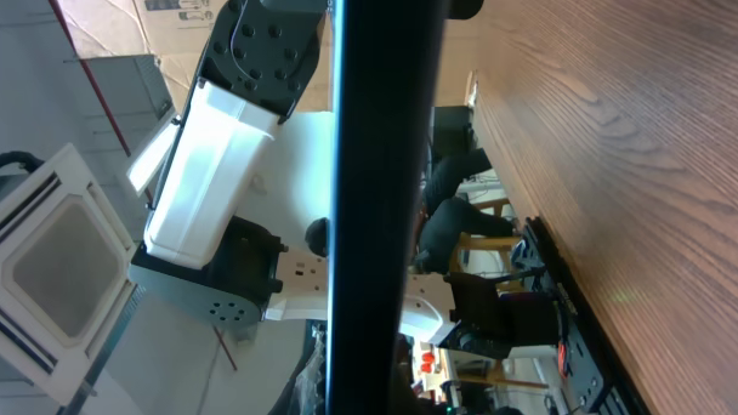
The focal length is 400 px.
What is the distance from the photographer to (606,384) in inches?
14.79

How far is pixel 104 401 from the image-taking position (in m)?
2.994

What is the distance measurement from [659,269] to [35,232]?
245.2 centimetres

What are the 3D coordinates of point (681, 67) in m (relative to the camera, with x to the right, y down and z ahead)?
(0.231, -0.104, 0.293)

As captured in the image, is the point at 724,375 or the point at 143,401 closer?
the point at 724,375

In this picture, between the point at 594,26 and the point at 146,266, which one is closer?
the point at 146,266

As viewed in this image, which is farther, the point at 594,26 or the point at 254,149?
the point at 594,26

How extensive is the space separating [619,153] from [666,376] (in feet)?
0.639

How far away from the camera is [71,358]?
2.072m

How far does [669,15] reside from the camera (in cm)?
30.2

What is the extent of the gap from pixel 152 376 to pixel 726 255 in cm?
421.5

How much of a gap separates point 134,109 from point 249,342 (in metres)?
2.802

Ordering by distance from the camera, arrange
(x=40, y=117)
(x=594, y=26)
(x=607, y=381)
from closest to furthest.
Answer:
1. (x=607, y=381)
2. (x=594, y=26)
3. (x=40, y=117)

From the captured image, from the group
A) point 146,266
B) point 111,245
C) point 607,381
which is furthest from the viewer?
point 111,245

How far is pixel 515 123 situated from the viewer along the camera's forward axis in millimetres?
632

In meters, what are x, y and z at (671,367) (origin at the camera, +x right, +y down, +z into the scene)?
(0.243, 0.128, 0.318)

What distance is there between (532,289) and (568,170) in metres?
0.157

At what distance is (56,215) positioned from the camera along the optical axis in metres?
2.025

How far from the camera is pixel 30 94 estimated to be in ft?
9.158

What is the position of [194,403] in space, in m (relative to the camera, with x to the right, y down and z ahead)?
(-1.813, 2.039, 4.033)

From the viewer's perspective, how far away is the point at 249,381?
4.477m

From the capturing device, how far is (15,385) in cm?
201.6

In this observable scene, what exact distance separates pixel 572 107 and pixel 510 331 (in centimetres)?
26.4
